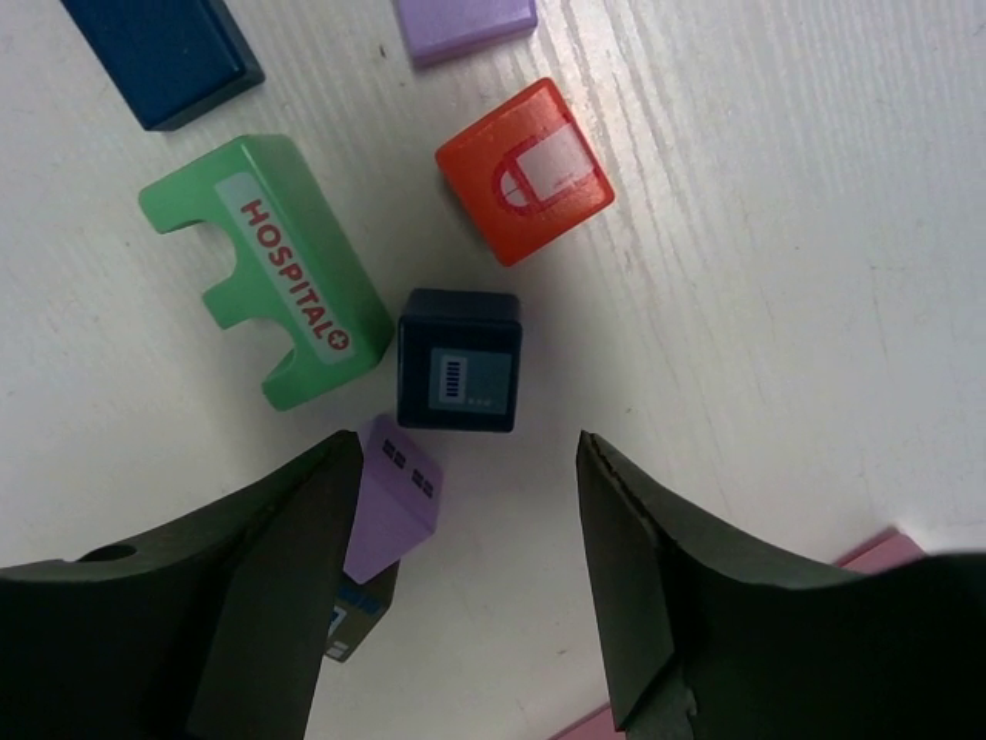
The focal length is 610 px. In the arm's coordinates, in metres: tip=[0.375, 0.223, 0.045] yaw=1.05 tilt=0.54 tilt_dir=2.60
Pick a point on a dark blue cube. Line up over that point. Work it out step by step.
Dark blue cube: pixel (459, 338)
Where the gripper would land: (468, 439)
Error right in the picture ≈ -0.002 m
Error up in the picture ≈ 0.027 m
Picture right, in the arm's axes = (cos(yaw), sin(yaw)) = (cos(1.05), sin(1.05)) = (0.498, 0.867)
Picture up, in the arm's axes = (-sin(yaw), cos(yaw)) = (-0.867, 0.498)
Move = error right · picture right + error up · picture up = -0.002 · (0.498, 0.867) + 0.027 · (-0.867, 0.498) = (-0.024, 0.012) m
New position = tip + move = (0.375, 0.223) + (-0.024, 0.012) = (0.351, 0.235) m
Distance to move = √((-0.024)² + 0.012²) = 0.027 m
Lined up before moving (within 0.02 m)? 0.027 ≥ 0.02, so no
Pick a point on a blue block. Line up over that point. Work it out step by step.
Blue block: pixel (176, 57)
Where the gripper would land: (468, 439)
Error right in the picture ≈ -0.066 m
Error up in the picture ≈ 0.088 m
Picture right, in the arm's axes = (cos(yaw), sin(yaw)) = (cos(1.05), sin(1.05)) = (0.498, 0.867)
Picture up, in the arm's axes = (-sin(yaw), cos(yaw)) = (-0.867, 0.498)
Move = error right · picture right + error up · picture up = -0.066 · (0.498, 0.867) + 0.088 · (-0.867, 0.498) = (-0.109, -0.013) m
New position = tip + move = (0.375, 0.223) + (-0.109, -0.013) = (0.266, 0.210) m
Distance to move = √((-0.109)² + (-0.013)²) = 0.110 m
Lined up before moving (within 0.02 m)? 0.110 ≥ 0.02, so no
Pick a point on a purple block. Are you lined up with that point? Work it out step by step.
Purple block: pixel (442, 30)
Where the gripper would land: (468, 439)
Error right in the picture ≈ -0.005 m
Error up in the picture ≈ 0.094 m
Picture right, in the arm's axes = (cos(yaw), sin(yaw)) = (cos(1.05), sin(1.05)) = (0.498, 0.867)
Picture up, in the arm's axes = (-sin(yaw), cos(yaw)) = (-0.867, 0.498)
Move = error right · picture right + error up · picture up = -0.005 · (0.498, 0.867) + 0.094 · (-0.867, 0.498) = (-0.084, 0.042) m
New position = tip + move = (0.375, 0.223) + (-0.084, 0.042) = (0.291, 0.265) m
Distance to move = √((-0.084)² + 0.042²) = 0.094 m
Lined up (within 0.02 m)? 0.094 ≥ 0.02, so no
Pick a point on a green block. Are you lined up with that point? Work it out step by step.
Green block: pixel (299, 276)
Where the gripper would land: (468, 439)
Error right in the picture ≈ -0.038 m
Error up in the picture ≈ 0.040 m
Picture right, in the arm's axes = (cos(yaw), sin(yaw)) = (cos(1.05), sin(1.05)) = (0.498, 0.867)
Picture up, in the arm's axes = (-sin(yaw), cos(yaw)) = (-0.867, 0.498)
Move = error right · picture right + error up · picture up = -0.038 · (0.498, 0.867) + 0.040 · (-0.867, 0.498) = (-0.054, -0.013) m
New position = tip + move = (0.375, 0.223) + (-0.054, -0.013) = (0.321, 0.210) m
Distance to move = √((-0.054)² + (-0.013)²) = 0.056 m
Lined up (within 0.02 m)? 0.056 ≥ 0.02, so no
